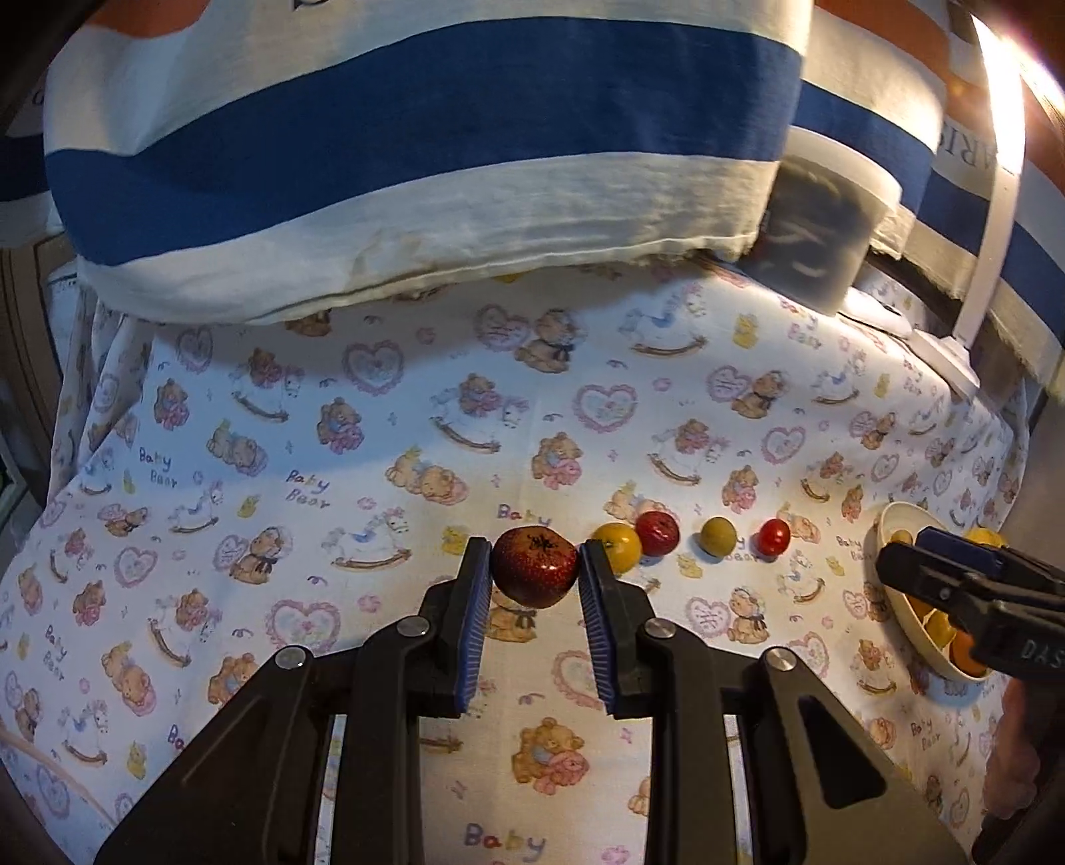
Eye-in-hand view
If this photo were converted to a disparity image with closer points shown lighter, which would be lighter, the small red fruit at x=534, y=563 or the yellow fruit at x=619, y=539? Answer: The small red fruit.
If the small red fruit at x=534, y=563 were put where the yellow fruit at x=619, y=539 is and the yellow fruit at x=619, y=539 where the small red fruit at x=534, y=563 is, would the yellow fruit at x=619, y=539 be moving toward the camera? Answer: Yes.
